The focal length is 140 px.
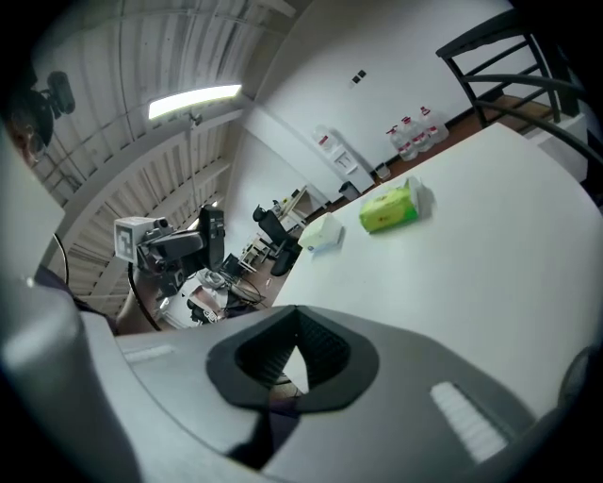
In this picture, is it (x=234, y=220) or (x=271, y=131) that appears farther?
(x=234, y=220)

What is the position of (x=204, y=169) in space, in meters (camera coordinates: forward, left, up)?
(3.027, 2.414, 1.725)

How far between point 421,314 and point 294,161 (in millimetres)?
2995

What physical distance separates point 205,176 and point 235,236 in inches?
96.59

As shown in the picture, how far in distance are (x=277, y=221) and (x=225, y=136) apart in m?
2.82

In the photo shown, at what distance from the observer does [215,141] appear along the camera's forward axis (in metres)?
2.67

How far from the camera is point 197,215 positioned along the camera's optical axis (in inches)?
157.91

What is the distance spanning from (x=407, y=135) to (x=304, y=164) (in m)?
1.83

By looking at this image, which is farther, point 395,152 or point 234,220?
point 234,220

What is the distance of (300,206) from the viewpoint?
12.191ft

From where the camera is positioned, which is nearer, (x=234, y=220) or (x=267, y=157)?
(x=267, y=157)

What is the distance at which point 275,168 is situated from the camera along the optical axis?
3.10m

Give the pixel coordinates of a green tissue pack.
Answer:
[388, 209]

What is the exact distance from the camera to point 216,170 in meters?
3.16

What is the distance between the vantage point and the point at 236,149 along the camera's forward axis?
10.076ft

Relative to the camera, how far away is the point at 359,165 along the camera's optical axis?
2049 millimetres

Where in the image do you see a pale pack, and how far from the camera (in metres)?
(322, 232), 0.442 metres

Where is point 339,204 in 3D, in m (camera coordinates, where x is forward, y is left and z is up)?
(2.844, -0.819, 0.683)

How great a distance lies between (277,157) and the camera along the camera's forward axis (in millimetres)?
2879
